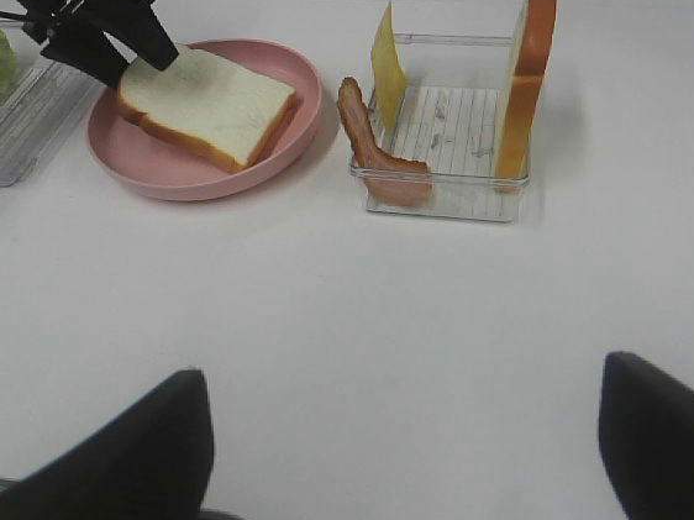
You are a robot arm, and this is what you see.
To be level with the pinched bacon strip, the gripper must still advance 0.347m.
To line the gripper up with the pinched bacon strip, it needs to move 0.019m to the right.
